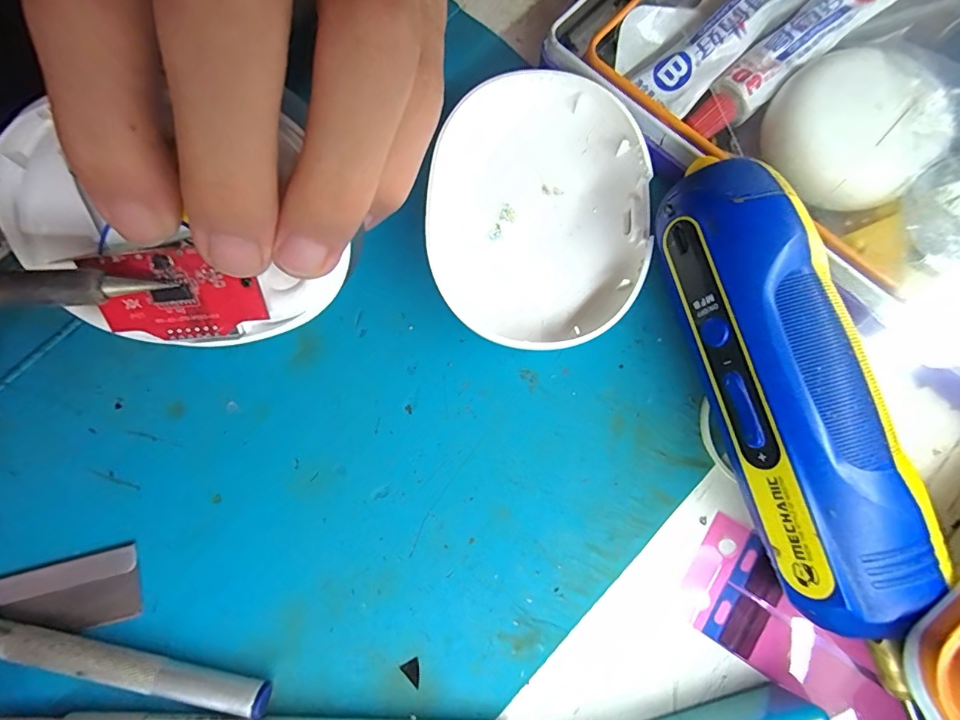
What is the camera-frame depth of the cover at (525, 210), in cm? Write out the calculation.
Edge pixels: (539, 70), (539, 350)
Physical size across the view ≈ 8.6 cm
Size in pixels = 350 − 70 = 280 px
Focal length ≈ 460 px
Depth = focal length × physical size ÷ size in pixels = 460 × 8.6 ÷ 280 = 14.1 cm
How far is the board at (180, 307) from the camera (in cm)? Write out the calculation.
Edge pixels: (98, 310), (258, 283)
Physical size across the view ≈ 4.1 cm
Size in pixels = √((258 − 98)² + (310 − 283)²) = 162 px
Depth = focal length × physical size ÷ size in pixels = 460 × 4.1 ÷ 162 = 11.6 cm
